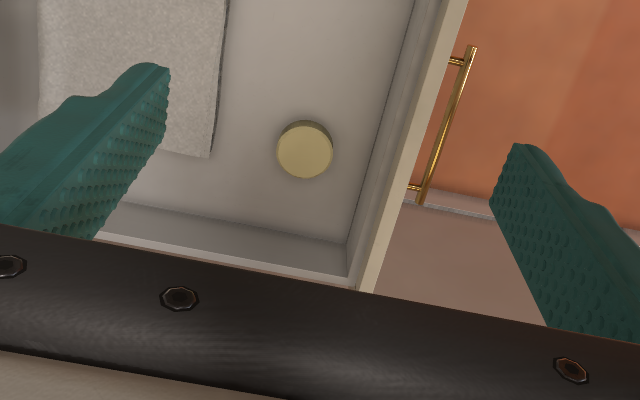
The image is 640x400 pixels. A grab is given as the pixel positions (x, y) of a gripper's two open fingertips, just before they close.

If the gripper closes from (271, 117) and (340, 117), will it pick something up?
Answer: No

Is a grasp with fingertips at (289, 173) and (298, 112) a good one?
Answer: Yes

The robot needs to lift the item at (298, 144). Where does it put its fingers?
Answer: [[269, 141], [340, 150]]

